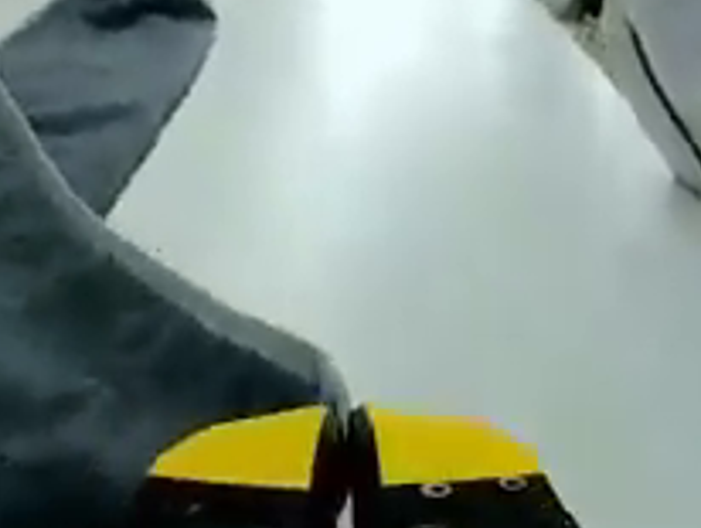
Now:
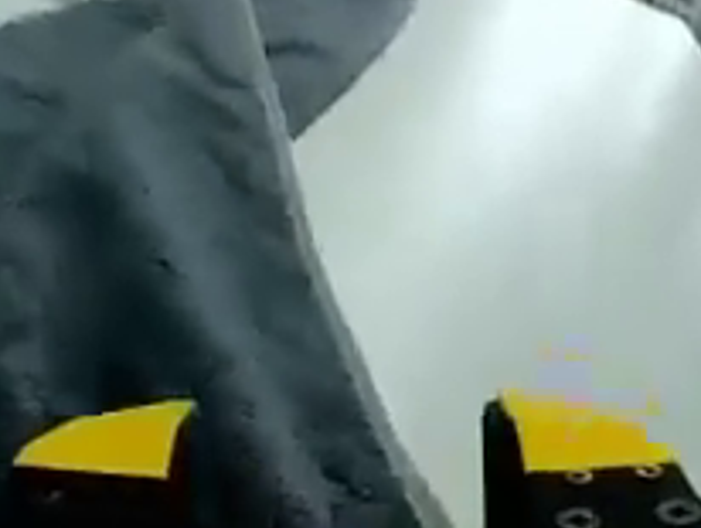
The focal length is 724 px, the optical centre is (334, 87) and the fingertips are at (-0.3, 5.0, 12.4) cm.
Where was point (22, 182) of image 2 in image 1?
out of view
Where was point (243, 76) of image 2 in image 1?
[27, 178]
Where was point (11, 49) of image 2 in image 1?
out of view
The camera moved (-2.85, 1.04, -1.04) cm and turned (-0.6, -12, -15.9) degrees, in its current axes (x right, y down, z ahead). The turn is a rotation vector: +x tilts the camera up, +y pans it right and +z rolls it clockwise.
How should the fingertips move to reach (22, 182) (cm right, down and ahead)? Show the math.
In image 1: out of view, so can't triangulate
Depth ≈ 22.5 cm
Right of the camera ≈ -10.5 cm
Down from the camera ≈ 3.2 cm
From the fingertips = (right, down, depth) - fingertips = (-10.5, 3.2, 22.5) - (-0.3, 5.0, 12.4) = (-10.2, -1.8, 10.1) cm
Would closing now pinch that exact spot? no
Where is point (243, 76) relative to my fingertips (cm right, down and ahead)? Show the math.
In image 1: (27, 178)
Lens distortion: too large to triangulate
Depth ≈ 37.2 cm
Right of the camera = (x - centre x) · depth / focal length = (243 - 334) · 37.2 / 724 = -4.7 cm
Down from the camera = (y - centre y) · depth / focal length = (76 - 87) · 37.2 / 724 = -0.6 cm
From the fingertips = (right, down, depth) - fingertips = (-4.7, -0.6, 37.2) - (-0.3, 5.0, 12.4) = (-4.4, -5.6, 24.8) cm
Would closing now pinch that exact spot? no
